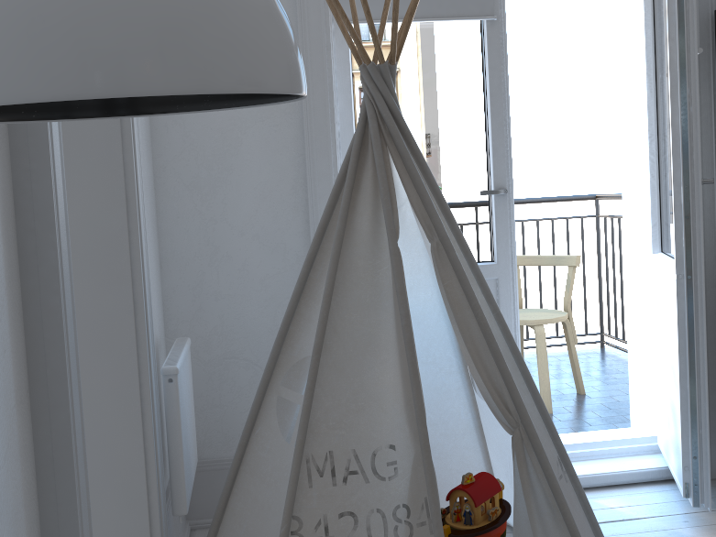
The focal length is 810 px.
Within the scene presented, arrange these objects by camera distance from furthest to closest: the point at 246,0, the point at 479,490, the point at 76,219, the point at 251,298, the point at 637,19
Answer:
1. the point at 637,19
2. the point at 251,298
3. the point at 479,490
4. the point at 76,219
5. the point at 246,0

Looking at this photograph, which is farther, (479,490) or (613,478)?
(613,478)

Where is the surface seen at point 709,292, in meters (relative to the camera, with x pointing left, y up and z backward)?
(-1.26, -0.09, -2.95)

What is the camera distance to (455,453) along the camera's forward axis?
8.48 feet

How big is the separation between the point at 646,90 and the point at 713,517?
149cm

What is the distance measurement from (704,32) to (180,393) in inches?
85.6

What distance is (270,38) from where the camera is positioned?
364mm

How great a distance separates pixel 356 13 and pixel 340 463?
1180 mm

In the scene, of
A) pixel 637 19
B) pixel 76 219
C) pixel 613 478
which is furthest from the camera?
pixel 637 19

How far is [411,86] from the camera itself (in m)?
2.91

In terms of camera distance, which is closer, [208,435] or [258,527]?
[258,527]

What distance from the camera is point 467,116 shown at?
2948 millimetres

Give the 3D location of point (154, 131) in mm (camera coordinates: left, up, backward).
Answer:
(675, 455, -2672)

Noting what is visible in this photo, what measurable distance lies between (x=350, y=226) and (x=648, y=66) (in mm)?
1554

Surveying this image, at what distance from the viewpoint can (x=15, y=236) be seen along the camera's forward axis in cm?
105

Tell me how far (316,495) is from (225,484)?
36 cm

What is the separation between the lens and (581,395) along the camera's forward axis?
164 inches

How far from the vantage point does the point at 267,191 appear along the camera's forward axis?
2739 mm

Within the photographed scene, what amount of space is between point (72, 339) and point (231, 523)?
1.14 m

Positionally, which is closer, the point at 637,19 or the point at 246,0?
the point at 246,0

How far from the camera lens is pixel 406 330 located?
188 cm

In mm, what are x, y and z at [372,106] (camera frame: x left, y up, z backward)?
(-37, 415, -2076)

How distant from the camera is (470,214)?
2.98 metres
